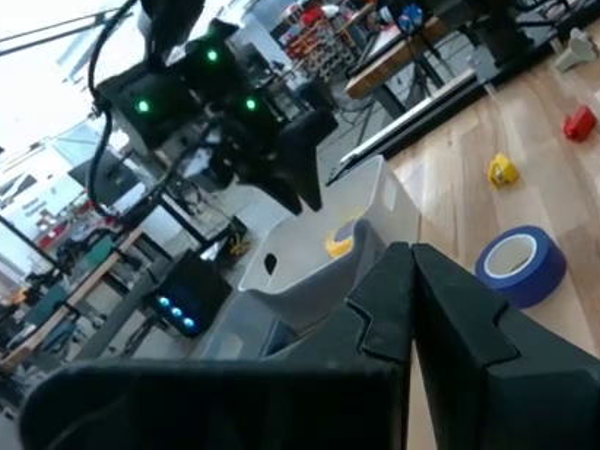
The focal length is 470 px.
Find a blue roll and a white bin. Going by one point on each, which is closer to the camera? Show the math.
Blue roll: at (520, 268), depth ≈ 33.5 cm
White bin: at (302, 230), depth ≈ 61.9 cm
Compare the depths: 33.5 < 61.9
Answer: blue roll
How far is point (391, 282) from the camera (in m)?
0.08
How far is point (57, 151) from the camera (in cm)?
422.8
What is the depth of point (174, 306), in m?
3.56
